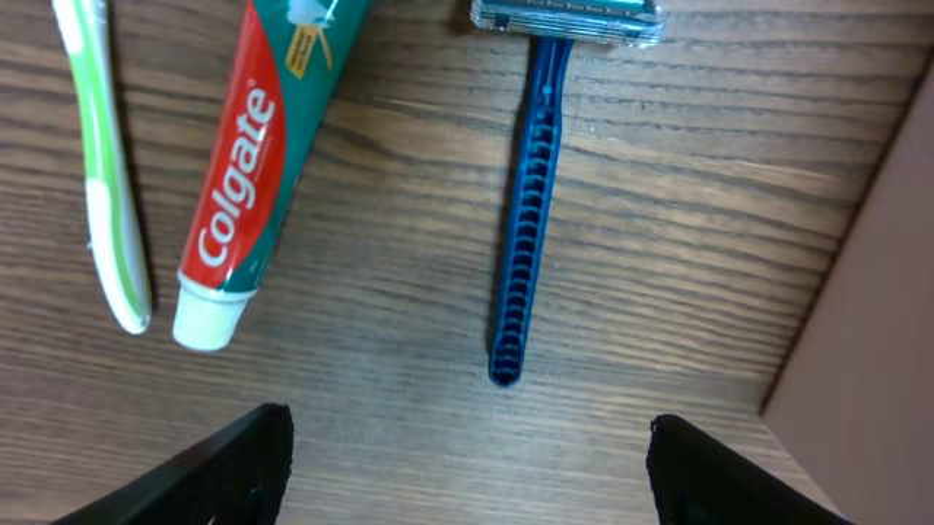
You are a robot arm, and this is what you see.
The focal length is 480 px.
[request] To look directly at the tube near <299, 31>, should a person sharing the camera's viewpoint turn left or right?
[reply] left
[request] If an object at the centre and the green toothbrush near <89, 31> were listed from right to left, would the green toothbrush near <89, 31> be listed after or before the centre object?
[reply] after
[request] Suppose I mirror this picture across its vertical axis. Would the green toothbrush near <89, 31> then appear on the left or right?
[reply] right
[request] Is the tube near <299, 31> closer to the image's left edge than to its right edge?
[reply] yes
